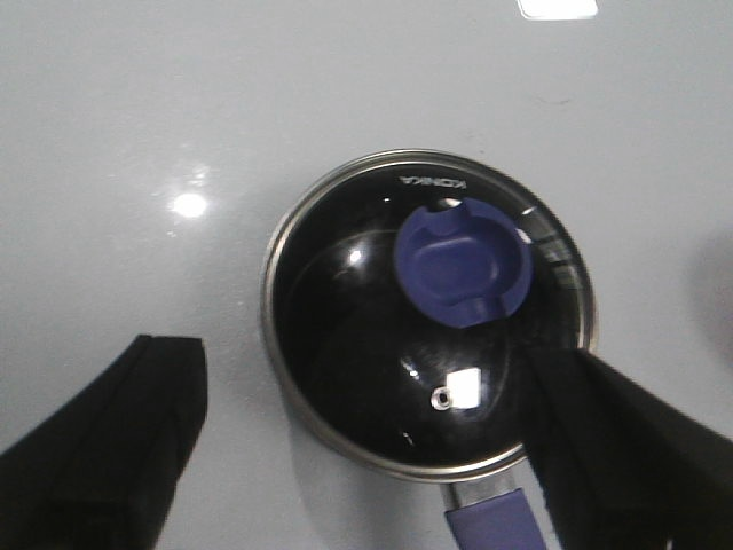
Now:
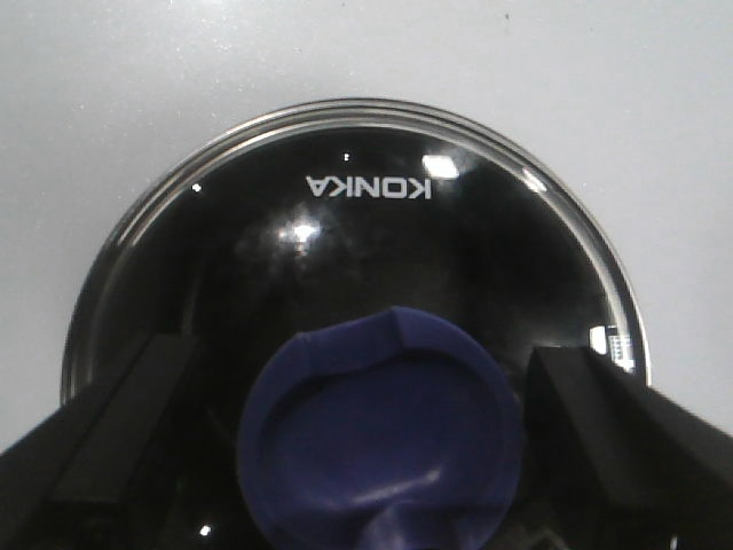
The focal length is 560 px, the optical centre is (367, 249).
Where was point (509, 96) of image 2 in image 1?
hidden
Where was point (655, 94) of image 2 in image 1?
[569, 194]
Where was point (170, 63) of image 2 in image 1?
[275, 167]
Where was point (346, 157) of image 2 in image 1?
[412, 171]
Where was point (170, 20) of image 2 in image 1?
[276, 144]
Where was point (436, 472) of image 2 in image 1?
[486, 273]
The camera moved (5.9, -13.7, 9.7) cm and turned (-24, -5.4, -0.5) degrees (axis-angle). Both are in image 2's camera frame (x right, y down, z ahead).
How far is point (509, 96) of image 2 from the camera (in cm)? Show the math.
Same point in image 1: hidden, so can't triangulate
Depth by eye ≈ 26.0 cm
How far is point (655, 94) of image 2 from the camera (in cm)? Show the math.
Same point in image 1: (569, 194)
Lens distortion: small
Corrected for the turn = (569, 194) rotated by (24, 5.4, 0.5) degrees = (669, -76)
Parallax in y = -76 − 94 = -170 px
Pixels from centre = -76 − 249 = -325 px
Depth = (focal length × move down − pixels from centre × move ahead) / parallax = (560 × (-13.7) − (-325) × 9.7) / (-170) = (-7672 − (-3152.5)) / (-170) = -4519.5 / (-170) = 26.6 cm
